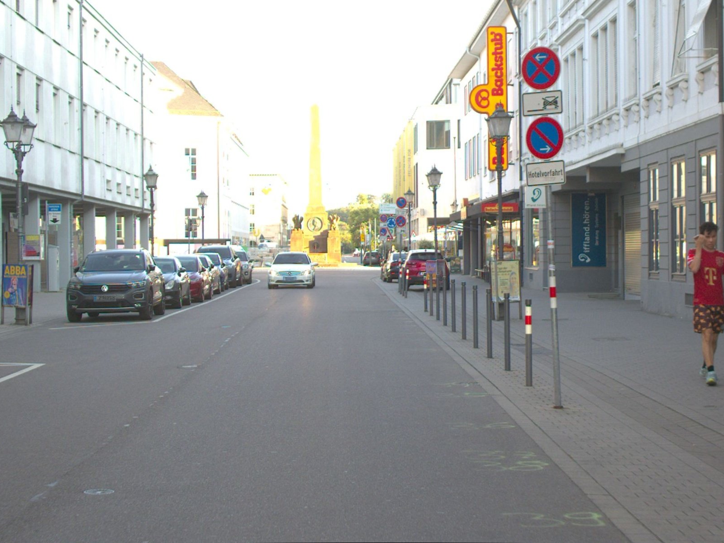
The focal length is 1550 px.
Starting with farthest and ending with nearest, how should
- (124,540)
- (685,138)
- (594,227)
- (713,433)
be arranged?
(594,227) > (685,138) > (713,433) > (124,540)

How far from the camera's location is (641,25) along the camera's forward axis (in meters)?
37.0

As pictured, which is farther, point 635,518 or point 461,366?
point 461,366

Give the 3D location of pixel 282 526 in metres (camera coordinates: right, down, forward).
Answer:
(-0.44, 1.39, 8.56)

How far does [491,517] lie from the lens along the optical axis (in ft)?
29.4

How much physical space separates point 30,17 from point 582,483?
4232 cm

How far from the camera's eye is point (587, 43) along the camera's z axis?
45.5 meters

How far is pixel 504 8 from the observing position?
6421 centimetres

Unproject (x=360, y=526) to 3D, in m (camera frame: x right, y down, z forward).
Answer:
(-0.01, 1.40, 8.58)

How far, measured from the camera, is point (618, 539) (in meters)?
8.26

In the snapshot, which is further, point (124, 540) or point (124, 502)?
point (124, 502)

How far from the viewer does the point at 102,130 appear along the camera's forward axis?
2520 inches

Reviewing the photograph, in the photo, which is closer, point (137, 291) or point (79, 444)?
point (79, 444)

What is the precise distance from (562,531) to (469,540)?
22.5 inches

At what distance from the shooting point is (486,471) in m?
10.8

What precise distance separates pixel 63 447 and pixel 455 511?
4052 mm

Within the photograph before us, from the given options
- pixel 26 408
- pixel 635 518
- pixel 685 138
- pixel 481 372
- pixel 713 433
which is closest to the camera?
pixel 635 518

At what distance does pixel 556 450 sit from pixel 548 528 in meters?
3.27

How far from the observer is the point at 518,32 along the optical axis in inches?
2424

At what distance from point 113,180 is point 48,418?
53296 millimetres

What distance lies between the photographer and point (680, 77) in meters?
32.5

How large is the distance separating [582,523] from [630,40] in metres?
32.1

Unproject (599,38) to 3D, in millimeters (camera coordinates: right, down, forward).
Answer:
(6671, -6489, 43391)
